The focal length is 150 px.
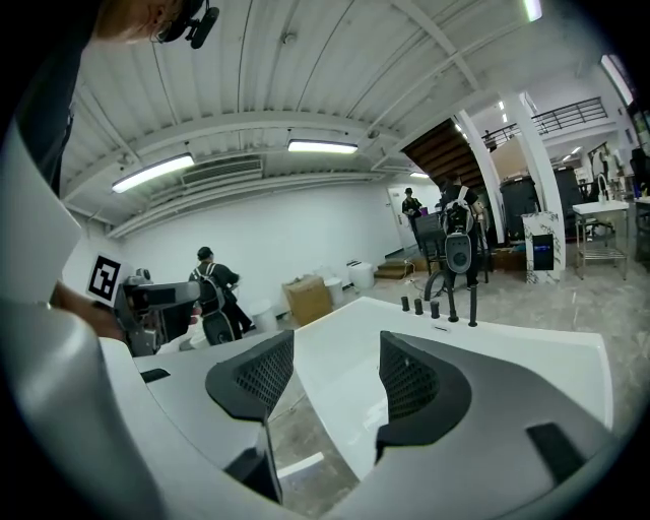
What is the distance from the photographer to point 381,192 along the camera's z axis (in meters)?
4.192

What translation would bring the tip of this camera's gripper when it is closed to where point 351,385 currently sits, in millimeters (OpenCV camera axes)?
(84, 441, 391)

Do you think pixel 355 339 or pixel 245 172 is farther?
pixel 245 172

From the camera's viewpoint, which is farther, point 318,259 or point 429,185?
point 429,185

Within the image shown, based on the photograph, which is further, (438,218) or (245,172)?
(438,218)

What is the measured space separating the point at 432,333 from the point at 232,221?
3.227 m

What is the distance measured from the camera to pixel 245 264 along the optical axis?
8.598 feet

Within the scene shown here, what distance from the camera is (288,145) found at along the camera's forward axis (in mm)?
1726

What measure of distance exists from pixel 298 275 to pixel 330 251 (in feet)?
2.962

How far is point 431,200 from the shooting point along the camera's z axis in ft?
17.559

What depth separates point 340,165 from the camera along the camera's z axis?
10.717 feet

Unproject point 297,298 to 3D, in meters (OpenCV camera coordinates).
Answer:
(-0.524, 0.582, 2.220)

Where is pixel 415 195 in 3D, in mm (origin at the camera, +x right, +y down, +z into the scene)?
(3015, -2300, 4890)

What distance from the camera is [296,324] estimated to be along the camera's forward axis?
7.945 feet

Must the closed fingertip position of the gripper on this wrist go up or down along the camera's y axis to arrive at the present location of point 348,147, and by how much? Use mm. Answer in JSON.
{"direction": "up", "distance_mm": 1826}

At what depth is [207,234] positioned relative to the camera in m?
2.339

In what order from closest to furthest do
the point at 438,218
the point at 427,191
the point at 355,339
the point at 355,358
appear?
the point at 355,358 → the point at 355,339 → the point at 438,218 → the point at 427,191

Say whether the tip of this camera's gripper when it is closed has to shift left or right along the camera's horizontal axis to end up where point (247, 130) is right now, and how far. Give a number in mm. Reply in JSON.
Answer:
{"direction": "left", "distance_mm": 1103}

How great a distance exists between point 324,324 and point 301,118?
2.308 m

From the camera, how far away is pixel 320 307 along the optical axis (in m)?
2.381

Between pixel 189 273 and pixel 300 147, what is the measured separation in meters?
2.815

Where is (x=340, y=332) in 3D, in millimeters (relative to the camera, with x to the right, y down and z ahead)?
(54, 460, 903)

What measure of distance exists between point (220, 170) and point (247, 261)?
5.286 ft

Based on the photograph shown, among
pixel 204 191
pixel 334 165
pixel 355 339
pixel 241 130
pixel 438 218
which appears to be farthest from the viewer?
pixel 334 165

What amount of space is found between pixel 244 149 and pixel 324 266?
2.516 m

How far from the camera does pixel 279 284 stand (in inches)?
113.34

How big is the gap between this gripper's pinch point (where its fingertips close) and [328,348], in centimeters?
79.6
